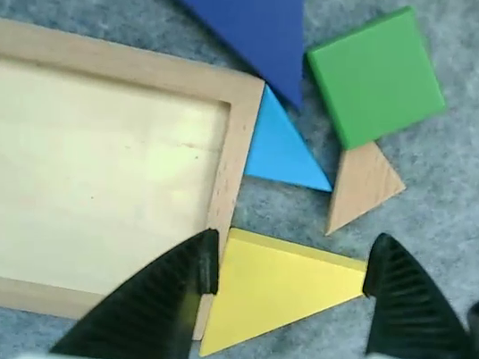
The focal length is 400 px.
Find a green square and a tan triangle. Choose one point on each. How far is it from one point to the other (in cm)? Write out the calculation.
Green square: at (374, 76), depth ≈ 12.8 cm
Tan triangle: at (362, 185), depth ≈ 14.4 cm
Difference across the image ≈ 3.5 cm
Depth difference = 14.4 - 12.8 = 1.6 cm
Distance = √(difference across the image² + depth difference²) = √(3.5² + 1.6²) = 3.8 cm
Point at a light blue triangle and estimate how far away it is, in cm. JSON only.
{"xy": [276, 150], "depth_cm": 14.2}
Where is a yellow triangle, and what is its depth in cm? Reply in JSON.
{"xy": [274, 295], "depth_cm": 16.8}
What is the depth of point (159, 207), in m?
0.16
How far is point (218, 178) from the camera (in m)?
0.15
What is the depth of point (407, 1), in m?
0.13
